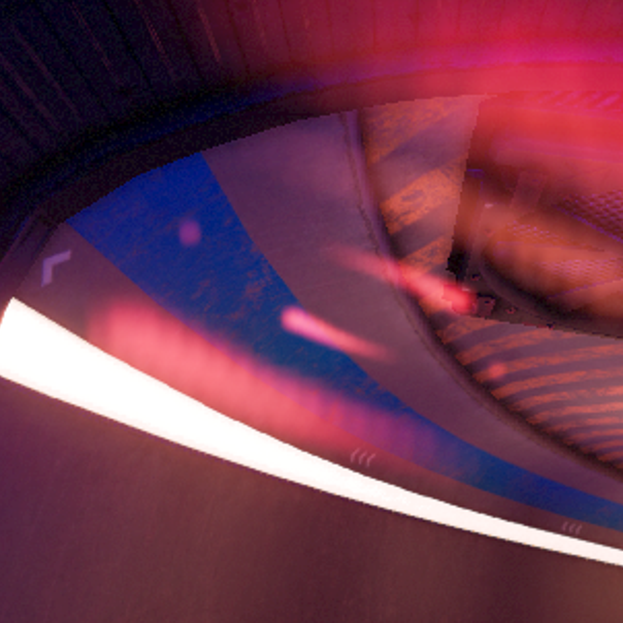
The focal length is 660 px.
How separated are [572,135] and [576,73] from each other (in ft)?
2.72

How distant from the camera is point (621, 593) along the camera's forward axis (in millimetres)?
31368

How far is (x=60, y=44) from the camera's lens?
510cm

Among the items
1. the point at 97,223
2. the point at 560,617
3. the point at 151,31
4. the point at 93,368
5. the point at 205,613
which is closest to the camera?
the point at 151,31

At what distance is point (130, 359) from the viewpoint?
9.25 m

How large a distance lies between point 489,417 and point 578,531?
13.7 meters

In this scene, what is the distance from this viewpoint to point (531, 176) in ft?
23.0

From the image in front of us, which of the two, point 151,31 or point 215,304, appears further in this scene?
point 215,304

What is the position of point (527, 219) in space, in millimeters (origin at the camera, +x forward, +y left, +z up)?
(8307, -2806, 1185)

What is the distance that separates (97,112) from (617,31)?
4.65 meters

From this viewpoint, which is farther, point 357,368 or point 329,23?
point 357,368

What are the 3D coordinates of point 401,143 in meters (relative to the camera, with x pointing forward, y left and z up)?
(8.48, -1.19, 2.18)

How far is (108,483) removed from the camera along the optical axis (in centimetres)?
967

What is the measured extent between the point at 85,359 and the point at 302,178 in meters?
3.91

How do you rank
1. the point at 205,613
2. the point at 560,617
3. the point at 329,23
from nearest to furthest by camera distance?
the point at 329,23 → the point at 205,613 → the point at 560,617

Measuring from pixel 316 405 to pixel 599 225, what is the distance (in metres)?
8.11

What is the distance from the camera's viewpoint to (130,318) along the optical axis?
8.78 m

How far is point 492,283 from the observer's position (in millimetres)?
10321

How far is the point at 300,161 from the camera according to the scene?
25.3 ft

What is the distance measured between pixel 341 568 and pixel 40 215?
1517cm

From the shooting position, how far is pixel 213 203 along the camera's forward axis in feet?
26.6

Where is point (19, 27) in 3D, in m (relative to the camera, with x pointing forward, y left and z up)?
(4.86, 2.04, 2.01)
